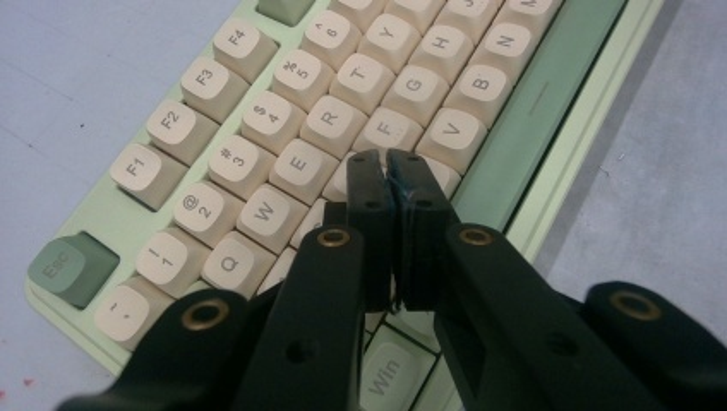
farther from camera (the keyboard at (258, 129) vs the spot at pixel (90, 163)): The spot at pixel (90, 163)
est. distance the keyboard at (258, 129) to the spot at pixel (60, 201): 0.118 m
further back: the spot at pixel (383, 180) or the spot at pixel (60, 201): The spot at pixel (60, 201)
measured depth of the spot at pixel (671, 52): 0.144 m
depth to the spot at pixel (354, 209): 0.082 m
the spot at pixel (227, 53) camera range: 0.130 m
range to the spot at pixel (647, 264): 0.122 m
